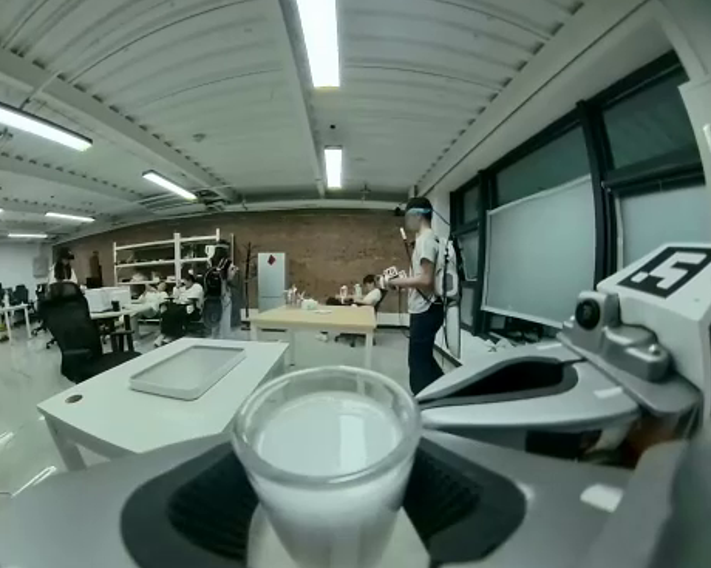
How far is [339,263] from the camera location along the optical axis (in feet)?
14.949

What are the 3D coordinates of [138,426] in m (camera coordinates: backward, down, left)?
(-0.306, 0.284, 0.450)

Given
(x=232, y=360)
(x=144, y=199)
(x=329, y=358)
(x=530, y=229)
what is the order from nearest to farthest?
1. (x=232, y=360)
2. (x=530, y=229)
3. (x=329, y=358)
4. (x=144, y=199)

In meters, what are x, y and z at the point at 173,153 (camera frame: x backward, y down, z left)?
(-2.353, -1.779, 2.251)

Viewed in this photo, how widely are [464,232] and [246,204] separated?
3739mm

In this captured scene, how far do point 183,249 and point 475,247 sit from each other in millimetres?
5192

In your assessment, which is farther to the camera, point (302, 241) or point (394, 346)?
point (302, 241)

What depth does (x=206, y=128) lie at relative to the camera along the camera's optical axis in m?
2.126

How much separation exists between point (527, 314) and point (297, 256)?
3.813m

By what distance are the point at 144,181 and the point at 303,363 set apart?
4015mm

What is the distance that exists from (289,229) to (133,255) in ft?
11.799

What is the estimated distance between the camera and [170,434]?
1.030ft

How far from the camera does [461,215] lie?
11.861 ft

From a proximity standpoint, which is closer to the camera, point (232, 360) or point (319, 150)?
point (232, 360)

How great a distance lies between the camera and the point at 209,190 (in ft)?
12.423

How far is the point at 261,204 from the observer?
4.062 meters

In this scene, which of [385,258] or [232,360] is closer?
[232,360]

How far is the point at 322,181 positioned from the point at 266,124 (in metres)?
1.440

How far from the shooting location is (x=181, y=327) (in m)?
3.032

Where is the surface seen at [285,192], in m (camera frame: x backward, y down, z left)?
(-4.407, -1.844, 1.346)

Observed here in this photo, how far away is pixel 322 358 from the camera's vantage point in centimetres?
274.6

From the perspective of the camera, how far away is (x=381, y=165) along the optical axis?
3463 millimetres

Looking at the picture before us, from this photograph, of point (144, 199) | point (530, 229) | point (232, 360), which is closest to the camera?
point (232, 360)
